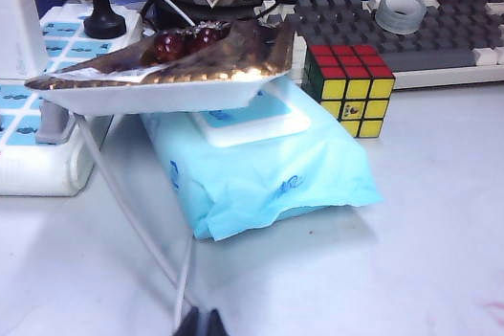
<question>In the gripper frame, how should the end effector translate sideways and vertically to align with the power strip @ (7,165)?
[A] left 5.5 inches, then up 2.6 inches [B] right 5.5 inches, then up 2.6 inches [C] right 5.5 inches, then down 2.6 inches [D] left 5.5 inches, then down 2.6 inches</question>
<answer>[D]</answer>
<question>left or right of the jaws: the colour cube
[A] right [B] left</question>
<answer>[A]</answer>
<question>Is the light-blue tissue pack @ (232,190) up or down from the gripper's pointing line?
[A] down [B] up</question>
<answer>[A]</answer>
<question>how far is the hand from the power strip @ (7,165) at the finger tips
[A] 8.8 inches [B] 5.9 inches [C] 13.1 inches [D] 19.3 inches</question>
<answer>[A]</answer>
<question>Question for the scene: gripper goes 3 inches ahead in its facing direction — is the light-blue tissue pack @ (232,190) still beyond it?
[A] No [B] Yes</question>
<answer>[B]</answer>
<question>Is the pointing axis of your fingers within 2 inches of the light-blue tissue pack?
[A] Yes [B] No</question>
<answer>[B]</answer>
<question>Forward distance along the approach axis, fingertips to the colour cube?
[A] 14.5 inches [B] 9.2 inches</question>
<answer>[B]</answer>
